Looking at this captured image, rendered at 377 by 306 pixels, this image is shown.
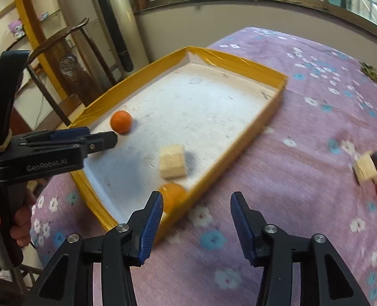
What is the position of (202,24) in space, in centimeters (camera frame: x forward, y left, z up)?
(117.7, -11.0, 110.8)

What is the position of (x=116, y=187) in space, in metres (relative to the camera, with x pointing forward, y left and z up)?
(0.202, 0.091, -0.043)

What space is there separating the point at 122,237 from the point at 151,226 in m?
0.021

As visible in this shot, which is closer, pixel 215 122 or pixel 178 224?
pixel 178 224

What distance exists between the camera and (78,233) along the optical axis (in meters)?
0.173

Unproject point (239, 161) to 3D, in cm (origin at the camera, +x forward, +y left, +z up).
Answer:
(19.7, -5.9, -1.0)

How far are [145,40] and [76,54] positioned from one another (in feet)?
2.640

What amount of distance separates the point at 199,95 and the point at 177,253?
0.774 ft

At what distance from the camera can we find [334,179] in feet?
0.498

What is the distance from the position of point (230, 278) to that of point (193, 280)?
0.035 meters

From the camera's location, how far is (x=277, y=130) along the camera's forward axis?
21.4cm

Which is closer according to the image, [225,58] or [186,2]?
[225,58]

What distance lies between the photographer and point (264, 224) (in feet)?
0.262

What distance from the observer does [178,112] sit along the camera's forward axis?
26.2cm

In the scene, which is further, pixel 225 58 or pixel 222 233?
pixel 225 58

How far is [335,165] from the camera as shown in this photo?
0.161 metres

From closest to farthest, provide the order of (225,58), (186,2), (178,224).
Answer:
(178,224) < (225,58) < (186,2)

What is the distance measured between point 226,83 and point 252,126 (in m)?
0.143

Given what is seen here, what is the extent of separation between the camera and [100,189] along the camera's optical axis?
0.664 ft

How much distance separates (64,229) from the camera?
17.7 cm

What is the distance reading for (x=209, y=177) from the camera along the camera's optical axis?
159 mm

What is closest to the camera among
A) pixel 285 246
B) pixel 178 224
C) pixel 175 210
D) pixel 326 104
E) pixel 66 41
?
pixel 285 246

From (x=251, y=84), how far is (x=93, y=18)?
6.500ft
